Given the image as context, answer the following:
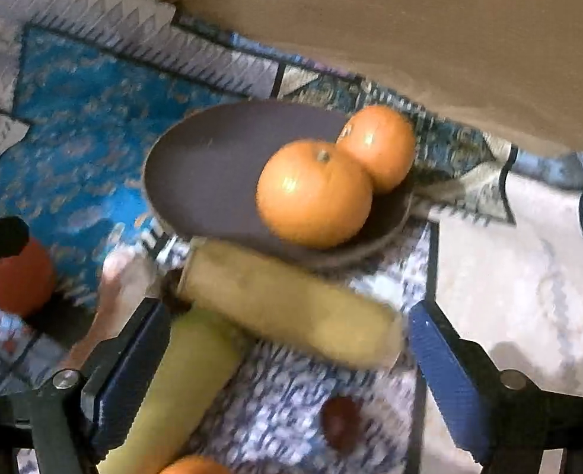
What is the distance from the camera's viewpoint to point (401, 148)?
0.22 meters

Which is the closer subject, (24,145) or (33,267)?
(33,267)

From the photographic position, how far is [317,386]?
0.553 ft

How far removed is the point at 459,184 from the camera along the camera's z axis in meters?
0.31

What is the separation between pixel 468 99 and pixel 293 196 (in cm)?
23.0

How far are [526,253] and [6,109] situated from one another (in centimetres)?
51.6

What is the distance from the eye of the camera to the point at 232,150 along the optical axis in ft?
0.96

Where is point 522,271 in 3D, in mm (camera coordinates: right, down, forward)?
(167, 28, 228)

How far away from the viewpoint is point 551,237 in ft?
0.85

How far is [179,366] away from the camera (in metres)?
0.14

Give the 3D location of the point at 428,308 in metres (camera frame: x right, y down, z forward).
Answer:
(0.041, 0.022, 0.103)

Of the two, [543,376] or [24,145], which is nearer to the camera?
[543,376]

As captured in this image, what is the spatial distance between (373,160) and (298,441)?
0.17 metres

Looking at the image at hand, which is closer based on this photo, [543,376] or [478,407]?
[478,407]

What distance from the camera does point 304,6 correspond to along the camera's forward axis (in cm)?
30.1

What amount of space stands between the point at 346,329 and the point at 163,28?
302mm

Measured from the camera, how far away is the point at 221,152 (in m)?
0.29
